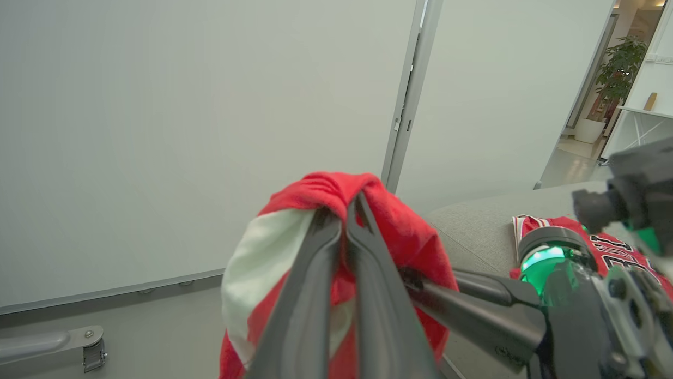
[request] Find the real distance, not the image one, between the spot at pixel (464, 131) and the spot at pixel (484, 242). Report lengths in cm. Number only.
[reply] 53.5
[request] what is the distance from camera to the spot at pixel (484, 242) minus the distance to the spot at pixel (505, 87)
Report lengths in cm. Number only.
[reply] -40.3
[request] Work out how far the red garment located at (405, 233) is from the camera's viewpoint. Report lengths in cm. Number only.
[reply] 10.6
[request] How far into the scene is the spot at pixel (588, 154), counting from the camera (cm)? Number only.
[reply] 355.3
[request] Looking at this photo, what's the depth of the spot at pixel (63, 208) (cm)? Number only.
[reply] 48.9
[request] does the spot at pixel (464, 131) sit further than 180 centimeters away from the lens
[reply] no
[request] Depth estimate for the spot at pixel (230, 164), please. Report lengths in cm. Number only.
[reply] 60.6
